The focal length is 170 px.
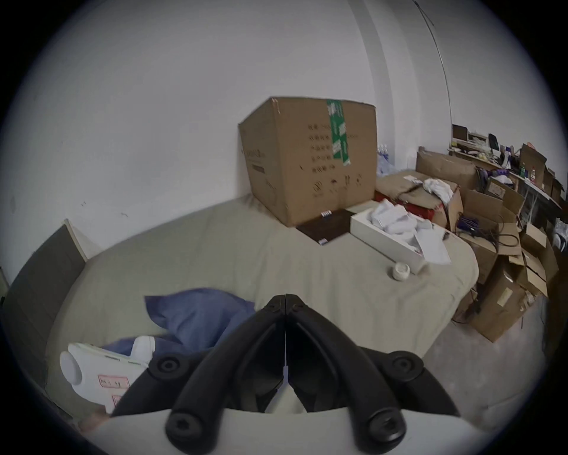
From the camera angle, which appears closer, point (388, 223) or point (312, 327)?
point (312, 327)

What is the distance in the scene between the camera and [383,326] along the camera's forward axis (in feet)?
0.848

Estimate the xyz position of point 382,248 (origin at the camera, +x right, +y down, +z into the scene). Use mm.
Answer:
(293, 63, 439)

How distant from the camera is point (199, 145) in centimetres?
87.9

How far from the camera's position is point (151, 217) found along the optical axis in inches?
35.23

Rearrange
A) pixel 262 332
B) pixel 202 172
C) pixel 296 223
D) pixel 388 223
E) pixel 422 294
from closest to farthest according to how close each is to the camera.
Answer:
pixel 262 332, pixel 422 294, pixel 388 223, pixel 296 223, pixel 202 172

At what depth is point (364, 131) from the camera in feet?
2.015

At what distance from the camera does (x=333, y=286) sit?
0.378 metres

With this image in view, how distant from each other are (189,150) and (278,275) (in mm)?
932

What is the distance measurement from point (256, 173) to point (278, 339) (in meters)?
0.872

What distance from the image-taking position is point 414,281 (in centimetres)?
32.8

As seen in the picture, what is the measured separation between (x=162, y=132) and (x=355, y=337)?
1270 mm

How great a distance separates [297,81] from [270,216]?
1.027 meters

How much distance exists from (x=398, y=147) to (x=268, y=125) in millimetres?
1615

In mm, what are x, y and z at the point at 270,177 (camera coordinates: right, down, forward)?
(-56, -210, 684)

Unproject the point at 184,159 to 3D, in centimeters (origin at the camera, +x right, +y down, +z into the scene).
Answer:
(-61.7, -42.2, 87.4)

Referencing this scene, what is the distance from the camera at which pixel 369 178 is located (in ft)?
2.428

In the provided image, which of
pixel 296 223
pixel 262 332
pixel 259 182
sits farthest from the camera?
pixel 259 182

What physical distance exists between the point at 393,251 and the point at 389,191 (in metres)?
0.486

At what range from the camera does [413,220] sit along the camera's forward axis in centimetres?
42.3

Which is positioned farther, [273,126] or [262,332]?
[273,126]

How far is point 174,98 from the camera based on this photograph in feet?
2.208

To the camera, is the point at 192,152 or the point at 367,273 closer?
the point at 367,273
